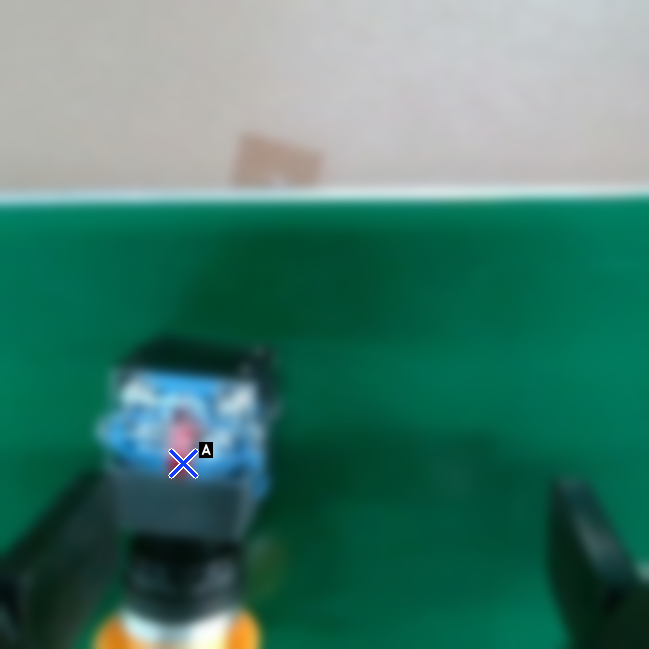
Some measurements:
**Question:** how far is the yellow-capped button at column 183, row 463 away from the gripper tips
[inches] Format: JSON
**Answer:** {"answer_in": 1.4}

